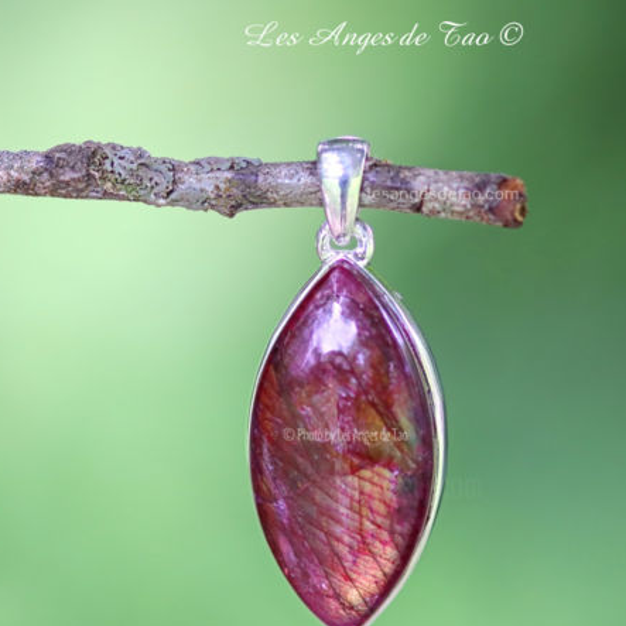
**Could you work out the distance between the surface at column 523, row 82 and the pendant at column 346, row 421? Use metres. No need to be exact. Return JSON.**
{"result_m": 0.05}

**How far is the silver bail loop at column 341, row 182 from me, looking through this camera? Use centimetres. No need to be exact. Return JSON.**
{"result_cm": 14}

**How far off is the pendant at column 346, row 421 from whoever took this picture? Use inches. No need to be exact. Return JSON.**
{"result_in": 6}

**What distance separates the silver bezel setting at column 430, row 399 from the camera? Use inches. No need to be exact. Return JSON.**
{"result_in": 6}

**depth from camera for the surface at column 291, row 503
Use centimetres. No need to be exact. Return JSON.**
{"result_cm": 15}

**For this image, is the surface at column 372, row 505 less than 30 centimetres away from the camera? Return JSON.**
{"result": true}

